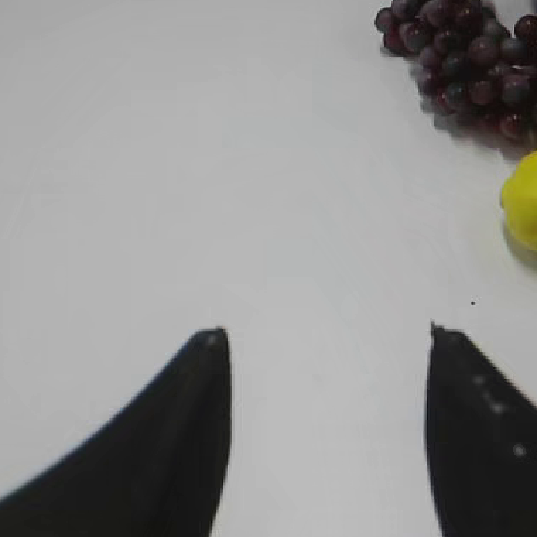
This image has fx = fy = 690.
Find the distance between the grape at [469, 38] and the camera.
=> 47.9 cm
Is the grape at [469, 38] on the left or right of the gripper as seen in the photo?
=> right
